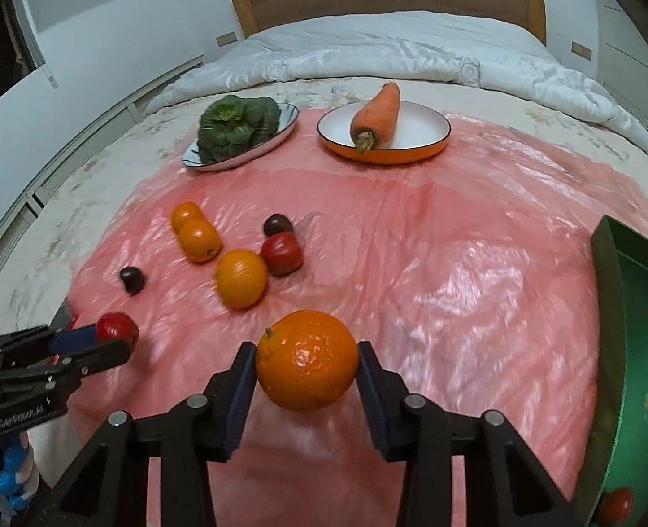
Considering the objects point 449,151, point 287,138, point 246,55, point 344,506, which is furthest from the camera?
point 246,55

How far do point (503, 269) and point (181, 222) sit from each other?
28.4 cm

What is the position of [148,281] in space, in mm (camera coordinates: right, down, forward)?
(-176, 16, 236)

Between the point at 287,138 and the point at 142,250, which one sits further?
the point at 287,138

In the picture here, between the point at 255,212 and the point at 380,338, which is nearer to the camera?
the point at 380,338

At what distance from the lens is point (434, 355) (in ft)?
0.487

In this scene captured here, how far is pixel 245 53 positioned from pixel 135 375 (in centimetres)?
132.0

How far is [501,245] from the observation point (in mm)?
180

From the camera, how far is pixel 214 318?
199 mm

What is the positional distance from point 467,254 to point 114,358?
0.255 metres

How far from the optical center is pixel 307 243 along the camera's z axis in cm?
22.8

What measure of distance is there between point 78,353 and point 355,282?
0.634ft

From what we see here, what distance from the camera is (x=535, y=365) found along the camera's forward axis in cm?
12.6

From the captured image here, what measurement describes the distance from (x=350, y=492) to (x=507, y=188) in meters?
0.282

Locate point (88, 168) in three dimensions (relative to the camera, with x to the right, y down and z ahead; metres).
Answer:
(-0.730, -0.315, 0.591)

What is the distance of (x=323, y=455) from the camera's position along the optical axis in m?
0.126

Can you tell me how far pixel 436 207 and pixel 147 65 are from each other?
1.911m

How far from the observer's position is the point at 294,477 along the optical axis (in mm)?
119

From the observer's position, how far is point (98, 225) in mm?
341

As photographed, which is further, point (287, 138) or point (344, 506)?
point (287, 138)

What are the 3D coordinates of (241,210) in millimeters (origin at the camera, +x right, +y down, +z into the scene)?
(-85, -56, 273)

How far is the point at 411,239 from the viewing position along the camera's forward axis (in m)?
0.206

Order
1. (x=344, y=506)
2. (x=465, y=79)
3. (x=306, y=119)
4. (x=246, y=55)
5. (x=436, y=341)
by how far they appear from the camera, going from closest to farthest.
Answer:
(x=344, y=506), (x=436, y=341), (x=306, y=119), (x=465, y=79), (x=246, y=55)
